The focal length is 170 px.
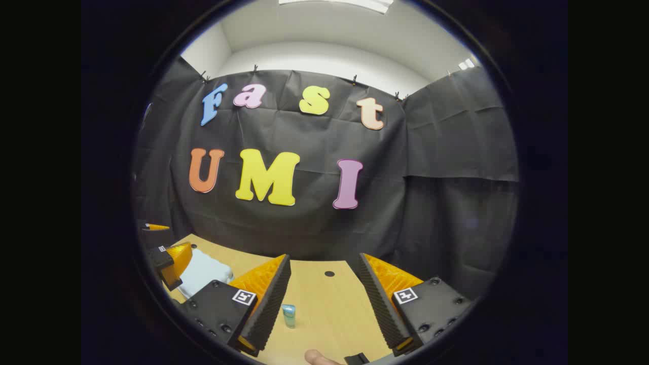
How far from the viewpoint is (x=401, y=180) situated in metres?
1.071

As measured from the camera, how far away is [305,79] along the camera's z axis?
828mm

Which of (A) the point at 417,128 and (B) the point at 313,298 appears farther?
(A) the point at 417,128

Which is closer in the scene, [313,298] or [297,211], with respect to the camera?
[313,298]

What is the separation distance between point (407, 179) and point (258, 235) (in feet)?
3.549

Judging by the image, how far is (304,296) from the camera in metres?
0.602

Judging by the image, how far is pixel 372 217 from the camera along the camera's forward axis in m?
1.024

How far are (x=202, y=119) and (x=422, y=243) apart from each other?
1682mm

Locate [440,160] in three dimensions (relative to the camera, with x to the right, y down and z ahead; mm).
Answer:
(720, -254, 805)

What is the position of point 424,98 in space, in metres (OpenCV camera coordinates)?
(0.741, -0.814, 0.831)

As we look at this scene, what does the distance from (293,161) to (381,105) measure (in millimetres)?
803

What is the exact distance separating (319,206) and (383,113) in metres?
0.859

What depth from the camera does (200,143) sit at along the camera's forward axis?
73.0 cm

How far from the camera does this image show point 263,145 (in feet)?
2.710

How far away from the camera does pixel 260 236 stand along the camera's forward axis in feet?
2.896

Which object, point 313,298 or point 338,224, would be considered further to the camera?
point 338,224

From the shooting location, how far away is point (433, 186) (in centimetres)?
88.7

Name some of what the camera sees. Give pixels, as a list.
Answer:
- small blue skin care tube [288, 316]
